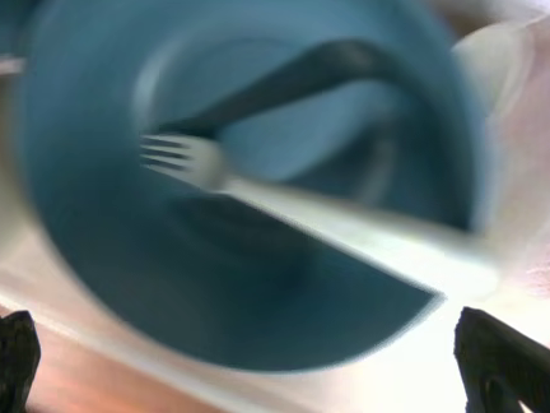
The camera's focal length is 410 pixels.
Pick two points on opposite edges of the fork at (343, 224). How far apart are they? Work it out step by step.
Physical size: about 16.2 cm
Edges: (143, 151), (497, 280)
Size in pixels = sqrt((497 - 143)^2 + (280 - 151)^2) = 377 px
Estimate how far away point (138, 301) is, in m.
0.189
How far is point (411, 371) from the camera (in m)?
0.267
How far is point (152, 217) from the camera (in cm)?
21.2
